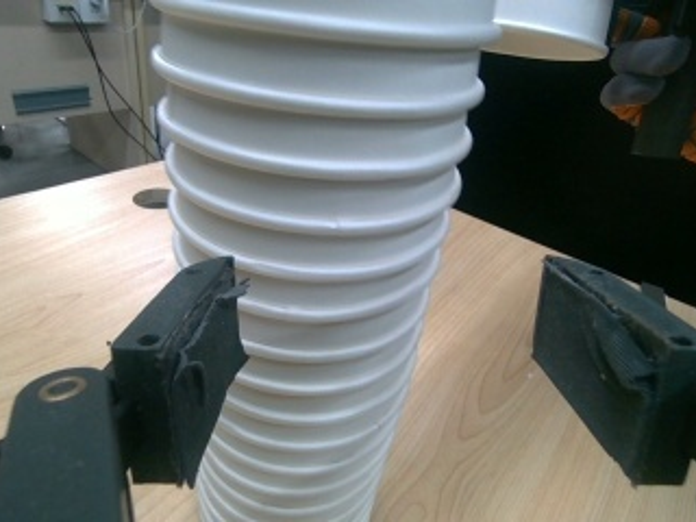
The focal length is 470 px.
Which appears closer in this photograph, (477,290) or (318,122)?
(318,122)

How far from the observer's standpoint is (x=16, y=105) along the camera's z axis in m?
1.29

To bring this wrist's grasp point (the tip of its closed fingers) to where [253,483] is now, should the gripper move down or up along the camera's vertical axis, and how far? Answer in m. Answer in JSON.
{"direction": "down", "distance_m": 0.073}

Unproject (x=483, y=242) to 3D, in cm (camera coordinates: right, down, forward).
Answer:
(14.4, -2.0, 50.6)

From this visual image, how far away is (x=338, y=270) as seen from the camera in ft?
0.41

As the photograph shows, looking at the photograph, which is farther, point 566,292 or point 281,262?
point 281,262

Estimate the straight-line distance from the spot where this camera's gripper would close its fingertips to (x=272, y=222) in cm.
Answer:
3.1

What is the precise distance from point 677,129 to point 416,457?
0.23 metres

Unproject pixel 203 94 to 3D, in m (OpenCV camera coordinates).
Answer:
(-0.034, -0.039, 0.111)

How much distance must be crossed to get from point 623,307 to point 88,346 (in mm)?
320

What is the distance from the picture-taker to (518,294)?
430mm

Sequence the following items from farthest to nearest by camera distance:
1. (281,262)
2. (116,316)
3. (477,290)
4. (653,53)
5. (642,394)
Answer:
(477,290)
(116,316)
(653,53)
(281,262)
(642,394)

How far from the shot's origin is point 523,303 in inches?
16.52

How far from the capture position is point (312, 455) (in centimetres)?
15.9

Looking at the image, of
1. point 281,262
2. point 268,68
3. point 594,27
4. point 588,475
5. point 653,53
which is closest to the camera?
point 268,68

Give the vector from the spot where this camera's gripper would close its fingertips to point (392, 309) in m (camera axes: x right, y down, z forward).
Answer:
(0.006, 0.007, 0.028)

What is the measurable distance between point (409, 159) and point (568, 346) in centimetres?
5.7

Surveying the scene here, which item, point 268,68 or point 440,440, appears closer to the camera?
point 268,68

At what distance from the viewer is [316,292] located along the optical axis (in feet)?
0.42

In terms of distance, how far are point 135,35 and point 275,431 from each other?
5.350 ft

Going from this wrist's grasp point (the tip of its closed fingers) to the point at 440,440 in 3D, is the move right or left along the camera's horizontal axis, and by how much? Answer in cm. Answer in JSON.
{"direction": "right", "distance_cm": 4.9}

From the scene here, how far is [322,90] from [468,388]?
0.27 meters

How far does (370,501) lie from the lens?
20.7cm

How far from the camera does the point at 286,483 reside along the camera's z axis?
0.545 feet

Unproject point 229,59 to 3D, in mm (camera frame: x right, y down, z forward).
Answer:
(-27, -45, 105)

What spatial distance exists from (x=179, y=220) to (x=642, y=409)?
10.8cm

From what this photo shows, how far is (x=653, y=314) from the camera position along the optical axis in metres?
0.07
